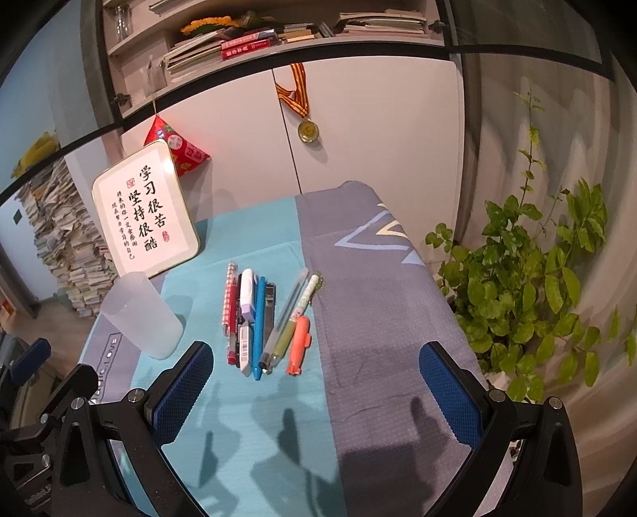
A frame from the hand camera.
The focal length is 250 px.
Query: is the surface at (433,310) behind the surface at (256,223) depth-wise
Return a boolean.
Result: False
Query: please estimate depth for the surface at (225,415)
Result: 0.200 m.
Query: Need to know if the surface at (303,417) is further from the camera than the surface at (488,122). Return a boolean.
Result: False
